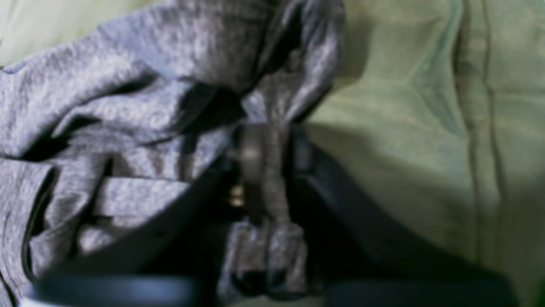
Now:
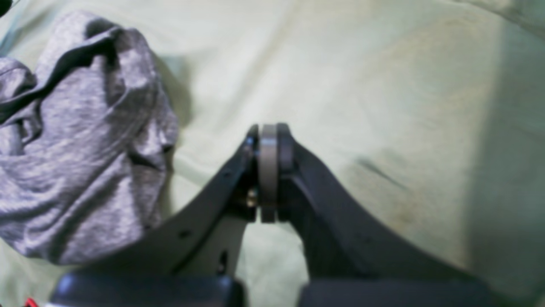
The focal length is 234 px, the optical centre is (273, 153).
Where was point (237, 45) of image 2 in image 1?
out of view
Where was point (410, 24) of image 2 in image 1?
out of view
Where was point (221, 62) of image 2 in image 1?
out of view
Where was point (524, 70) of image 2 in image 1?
out of view
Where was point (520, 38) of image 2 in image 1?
out of view
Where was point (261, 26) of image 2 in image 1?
out of view
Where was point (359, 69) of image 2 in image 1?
out of view
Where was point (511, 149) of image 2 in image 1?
out of view
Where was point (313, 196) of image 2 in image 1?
on the gripper
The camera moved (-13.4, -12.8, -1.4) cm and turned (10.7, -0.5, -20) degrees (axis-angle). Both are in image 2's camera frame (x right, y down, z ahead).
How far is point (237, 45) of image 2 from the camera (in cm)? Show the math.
Same point in image 1: out of view, so can't triangulate
Estimated depth ≈ 24.0 cm
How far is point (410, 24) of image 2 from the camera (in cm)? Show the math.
Same point in image 1: out of view, so can't triangulate
Estimated depth ≈ 21.5 cm
